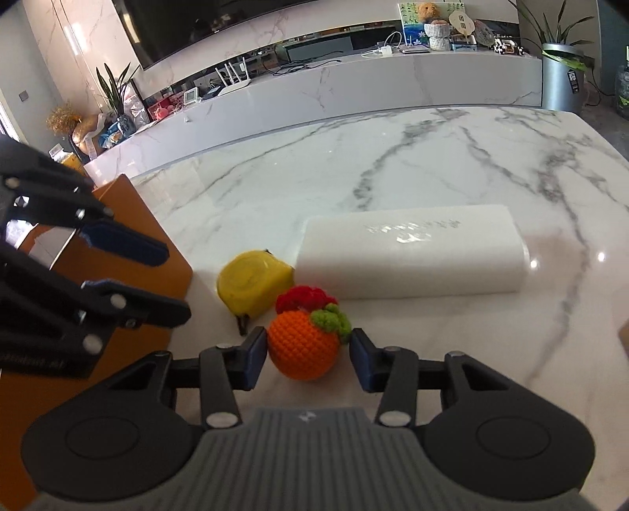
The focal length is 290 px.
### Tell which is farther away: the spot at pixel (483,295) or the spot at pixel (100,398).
the spot at pixel (483,295)

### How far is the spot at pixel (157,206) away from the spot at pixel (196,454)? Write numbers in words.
forty-three centimetres

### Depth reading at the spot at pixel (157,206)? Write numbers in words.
forty centimetres

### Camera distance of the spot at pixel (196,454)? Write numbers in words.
four centimetres

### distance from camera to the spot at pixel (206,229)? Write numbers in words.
thirty-one centimetres

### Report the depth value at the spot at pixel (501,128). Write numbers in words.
thirty centimetres

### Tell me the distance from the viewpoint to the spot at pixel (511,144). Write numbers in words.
twenty-seven centimetres

